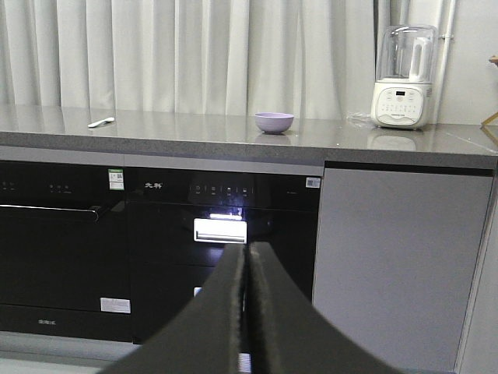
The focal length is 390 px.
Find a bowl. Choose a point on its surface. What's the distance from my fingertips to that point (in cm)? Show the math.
Where the fingertips would meet: pixel (249, 272), depth ≈ 12.0 cm
Bowl: pixel (270, 122), depth ≈ 121.8 cm
Forward = object depth - fingertip depth = 121.8 - 12.0 = 109.8 cm
Right of the fingertips ≈ 6.7 cm
Down from the fingertips ≈ -19.4 cm
Distance = √(forward² + right² + down²) = √(109.8² + 6.7² + (-19.4)²) = 111.7 cm
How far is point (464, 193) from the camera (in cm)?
108.6
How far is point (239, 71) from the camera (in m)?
1.652
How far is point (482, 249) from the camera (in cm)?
111.4
